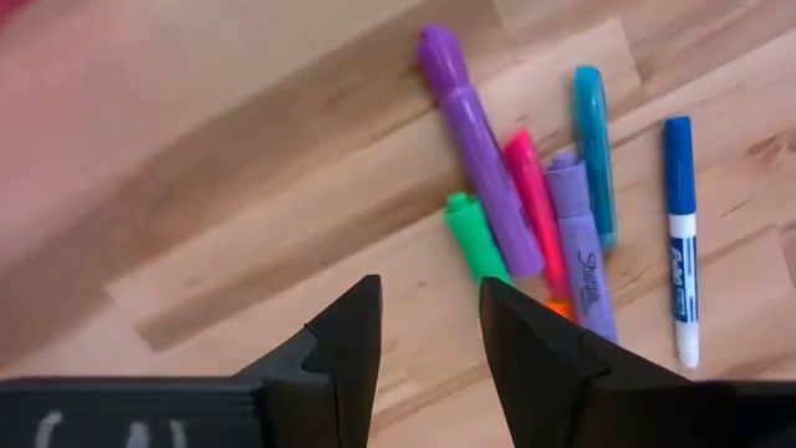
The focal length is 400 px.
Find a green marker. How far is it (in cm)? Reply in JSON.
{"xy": [476, 237], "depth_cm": 19.0}
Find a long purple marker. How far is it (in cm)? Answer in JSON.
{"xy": [476, 148], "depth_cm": 18.0}
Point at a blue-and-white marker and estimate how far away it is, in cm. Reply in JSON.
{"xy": [678, 237], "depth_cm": 20.3}
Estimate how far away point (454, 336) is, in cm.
21.7
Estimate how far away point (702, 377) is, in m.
0.233
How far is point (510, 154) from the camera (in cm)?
19.0
